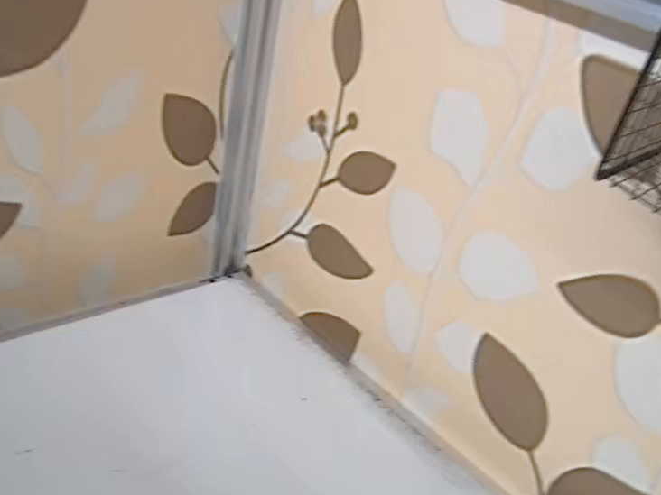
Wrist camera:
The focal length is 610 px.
If I drew a straight line from the surface at 570,91 to the surface at 328,453, how long would it be? A rough figure will do.
about 374 millimetres
If I drew a straight line from the surface at 249,416 to the surface at 334,427, how long would it be? A rough figure will do.
about 91 millimetres
If I drew a straight line from the surface at 150,132 to the surface at 544,247, how long would it be? A rough figure will do.
about 465 millimetres
